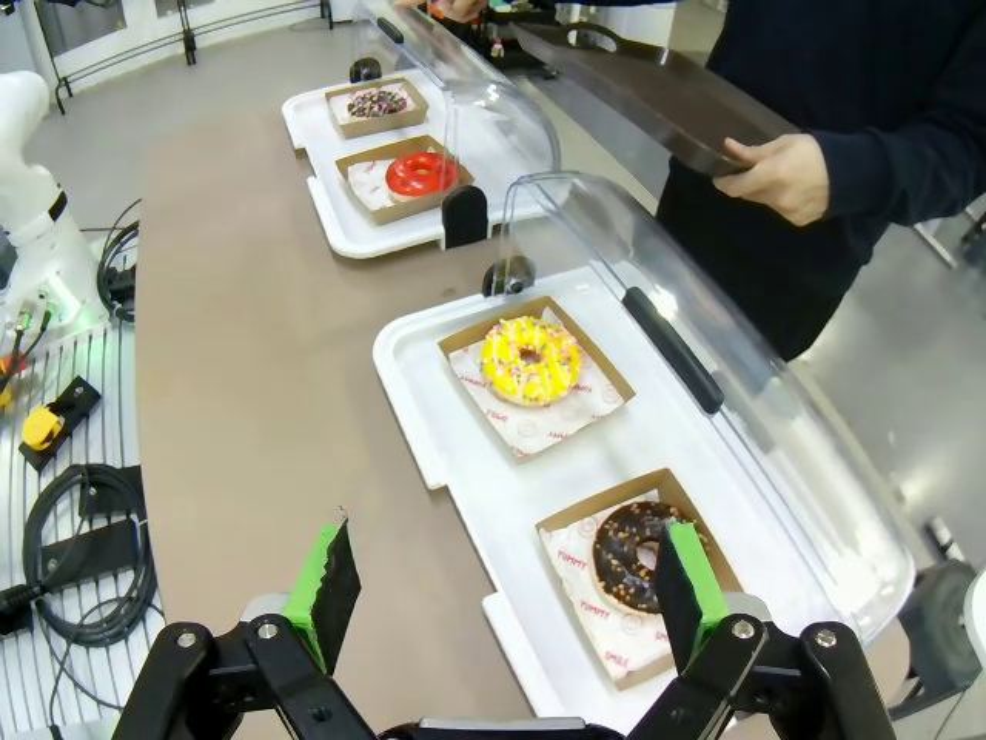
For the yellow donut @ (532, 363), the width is 91 mm.
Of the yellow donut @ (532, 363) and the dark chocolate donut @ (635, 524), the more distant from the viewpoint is the yellow donut.
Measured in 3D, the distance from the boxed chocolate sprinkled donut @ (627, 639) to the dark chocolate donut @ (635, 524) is 91 mm.
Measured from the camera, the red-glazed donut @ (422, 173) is 669 mm away.
